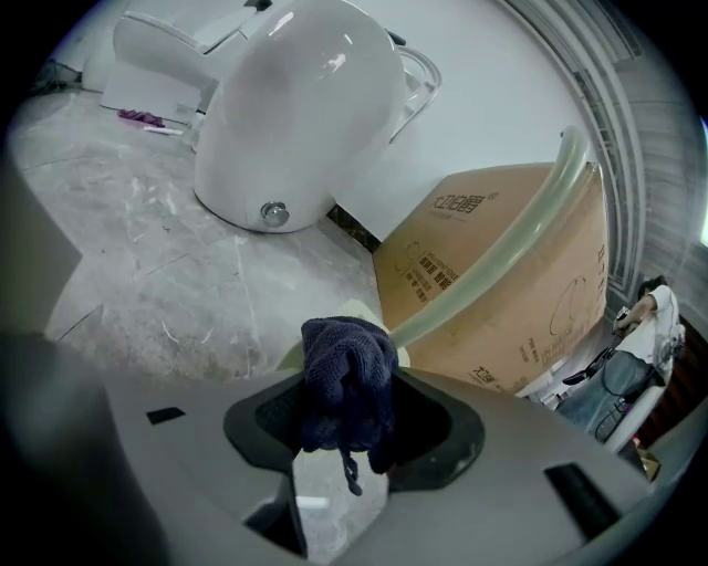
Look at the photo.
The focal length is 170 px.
What's the z-distance of the dark blue cloth seen at x=347, y=378 from the camera?
A: 0.082 meters B: 0.180 meters C: 0.038 meters

A

What's the z-distance of the spot at x=399, y=278 from the camera?
A: 1.156 meters B: 0.527 meters

B

What's the z-distance of the spot at x=328, y=149 from the camera?
A: 0.155 meters B: 0.431 meters C: 0.719 meters D: 0.258 meters

D

What's the z-distance of the spot at x=262, y=208 from the camera?
A: 0.405 meters B: 0.589 meters C: 0.279 meters

C

What's the z-distance of the spot at x=198, y=286 from the camera?
A: 0.332 meters B: 0.077 meters C: 0.160 meters

C

What's the z-distance of the spot at x=285, y=282 from the camera?
A: 0.289 meters B: 0.604 meters C: 1.263 meters D: 2.641 meters

A

